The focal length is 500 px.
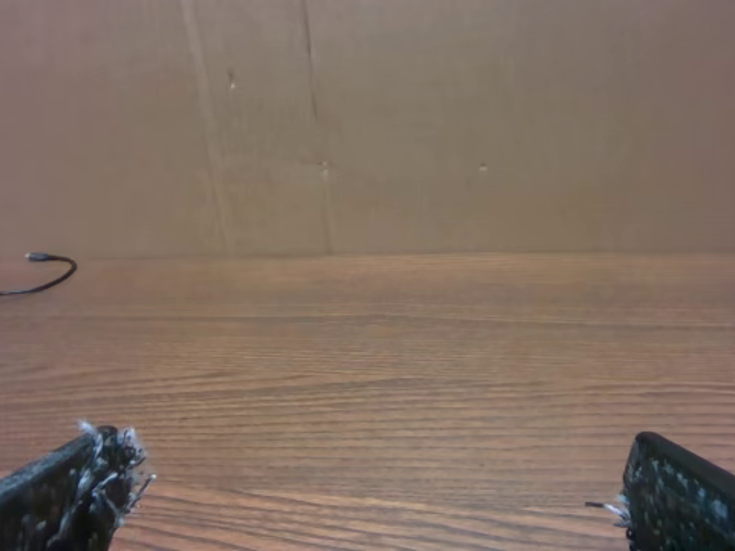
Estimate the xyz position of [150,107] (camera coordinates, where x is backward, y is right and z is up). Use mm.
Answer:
(-621, -267, 207)

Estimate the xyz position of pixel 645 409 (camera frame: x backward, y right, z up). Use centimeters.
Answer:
(-35.2, 20.2, -9.7)

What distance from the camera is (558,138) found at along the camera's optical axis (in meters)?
0.56

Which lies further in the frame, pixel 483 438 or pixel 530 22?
pixel 530 22

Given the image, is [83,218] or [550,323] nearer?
[550,323]

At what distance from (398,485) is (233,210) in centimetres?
45.5

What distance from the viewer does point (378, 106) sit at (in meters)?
0.57

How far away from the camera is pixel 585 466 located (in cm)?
31.3

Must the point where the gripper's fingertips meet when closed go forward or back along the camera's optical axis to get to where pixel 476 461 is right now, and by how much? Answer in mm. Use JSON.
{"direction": "forward", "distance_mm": 231}

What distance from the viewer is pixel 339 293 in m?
0.56

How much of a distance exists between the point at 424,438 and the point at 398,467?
0.03m

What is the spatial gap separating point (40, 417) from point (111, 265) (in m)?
0.32

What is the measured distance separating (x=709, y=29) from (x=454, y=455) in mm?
492

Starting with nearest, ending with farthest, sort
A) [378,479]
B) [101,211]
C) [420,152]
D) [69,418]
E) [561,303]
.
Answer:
1. [378,479]
2. [69,418]
3. [561,303]
4. [420,152]
5. [101,211]

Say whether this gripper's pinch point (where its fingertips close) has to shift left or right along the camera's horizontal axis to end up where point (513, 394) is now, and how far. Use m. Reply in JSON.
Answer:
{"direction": "right", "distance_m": 0.111}

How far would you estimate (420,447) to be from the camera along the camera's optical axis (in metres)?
0.34

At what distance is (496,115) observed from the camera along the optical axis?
0.56 metres

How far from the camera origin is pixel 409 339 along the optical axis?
0.47m

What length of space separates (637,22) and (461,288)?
0.33m

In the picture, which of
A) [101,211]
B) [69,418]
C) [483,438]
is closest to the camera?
[483,438]

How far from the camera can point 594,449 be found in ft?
1.07

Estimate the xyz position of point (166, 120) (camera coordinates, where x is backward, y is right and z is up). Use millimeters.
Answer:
(-624, -250, 193)

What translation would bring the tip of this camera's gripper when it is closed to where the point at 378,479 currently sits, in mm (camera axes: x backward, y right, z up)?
(-226, 4, -98)

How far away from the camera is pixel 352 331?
0.49 meters

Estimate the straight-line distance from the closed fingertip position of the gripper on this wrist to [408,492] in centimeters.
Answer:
23.9

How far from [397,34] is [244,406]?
0.41 meters

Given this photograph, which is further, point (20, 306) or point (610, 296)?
point (20, 306)
